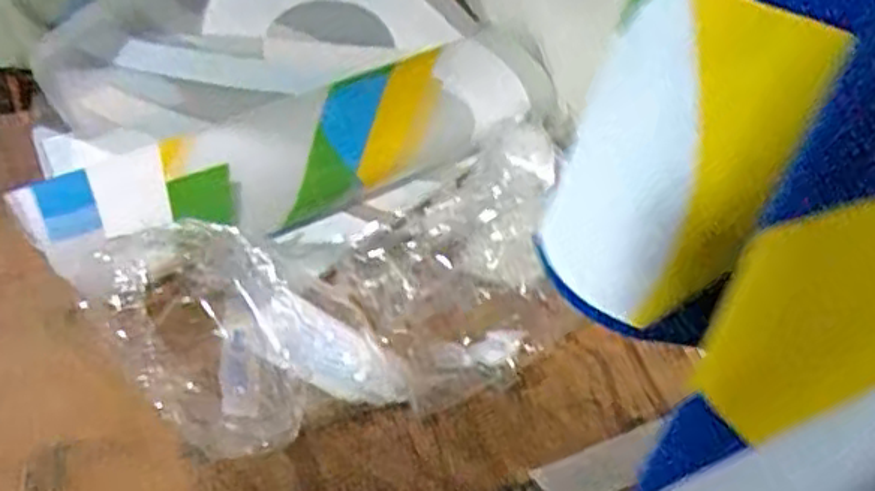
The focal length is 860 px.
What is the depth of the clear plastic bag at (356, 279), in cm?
67.1
